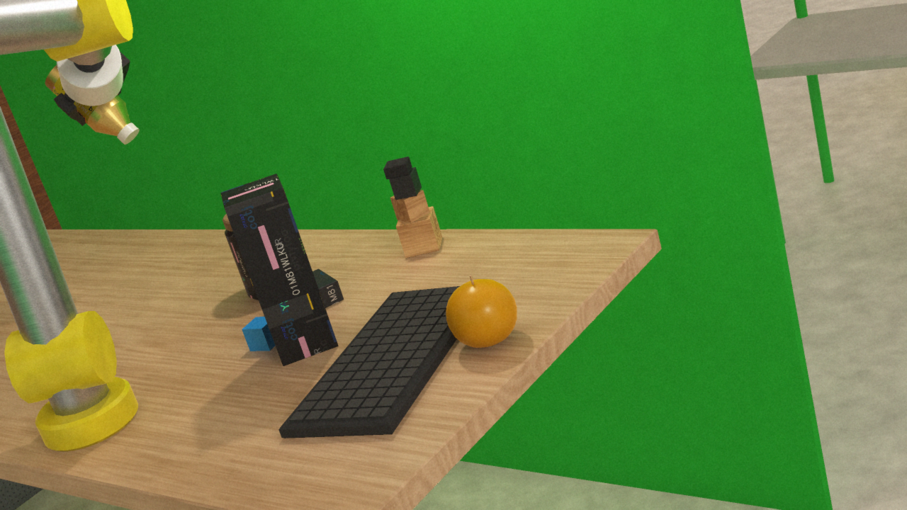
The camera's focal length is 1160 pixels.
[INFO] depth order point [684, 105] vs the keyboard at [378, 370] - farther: point [684, 105]
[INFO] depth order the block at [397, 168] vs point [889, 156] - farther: point [889, 156]
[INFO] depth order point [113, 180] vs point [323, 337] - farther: point [113, 180]
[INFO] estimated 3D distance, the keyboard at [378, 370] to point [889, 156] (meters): 2.35
